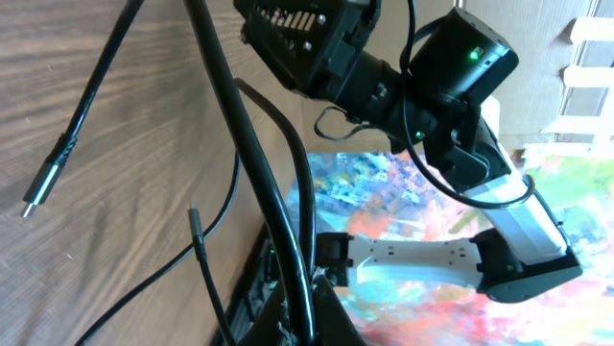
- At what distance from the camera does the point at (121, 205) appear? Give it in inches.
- roughly 10 in
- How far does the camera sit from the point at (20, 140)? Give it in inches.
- roughly 7 in
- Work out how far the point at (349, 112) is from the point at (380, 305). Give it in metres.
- roughly 1.16 m
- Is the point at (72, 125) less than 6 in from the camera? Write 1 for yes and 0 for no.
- 0
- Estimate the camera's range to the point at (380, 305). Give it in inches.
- roughly 50 in
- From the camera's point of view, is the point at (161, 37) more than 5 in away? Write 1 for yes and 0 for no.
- 1
